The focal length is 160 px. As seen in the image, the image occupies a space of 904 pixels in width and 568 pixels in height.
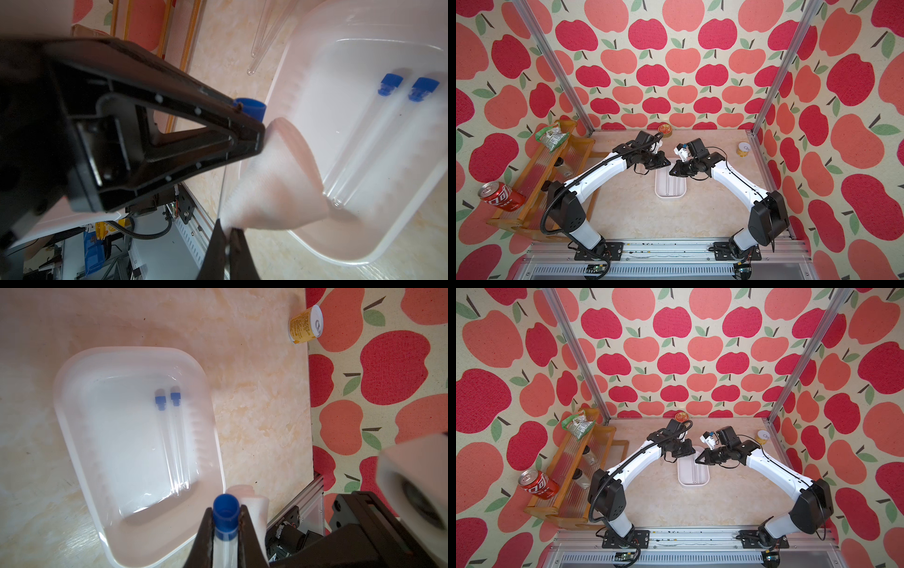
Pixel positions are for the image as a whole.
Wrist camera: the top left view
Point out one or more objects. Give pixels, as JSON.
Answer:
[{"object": "cloth", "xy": [274, 176]}]

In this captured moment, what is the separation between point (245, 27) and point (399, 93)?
26.6 cm

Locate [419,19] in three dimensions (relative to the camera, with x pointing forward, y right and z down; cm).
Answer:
(15.7, 19.4, -11.1)

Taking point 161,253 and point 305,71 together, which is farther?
point 161,253

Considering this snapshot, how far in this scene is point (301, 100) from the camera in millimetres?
248

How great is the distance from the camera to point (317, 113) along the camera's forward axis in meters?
0.233

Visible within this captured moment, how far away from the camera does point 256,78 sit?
30.8 cm

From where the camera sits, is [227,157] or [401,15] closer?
[227,157]

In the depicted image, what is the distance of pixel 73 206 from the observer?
76 mm

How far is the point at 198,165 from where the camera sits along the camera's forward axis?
0.268ft

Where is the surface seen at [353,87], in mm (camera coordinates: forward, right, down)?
(204, 164, -62)

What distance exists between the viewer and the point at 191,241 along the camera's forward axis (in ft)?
1.493

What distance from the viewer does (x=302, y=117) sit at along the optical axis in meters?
0.247

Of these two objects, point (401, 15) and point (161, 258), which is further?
point (161, 258)

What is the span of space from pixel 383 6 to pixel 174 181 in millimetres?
244

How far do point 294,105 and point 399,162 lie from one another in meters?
0.134

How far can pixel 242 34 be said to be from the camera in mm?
330

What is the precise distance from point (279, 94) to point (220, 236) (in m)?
0.194
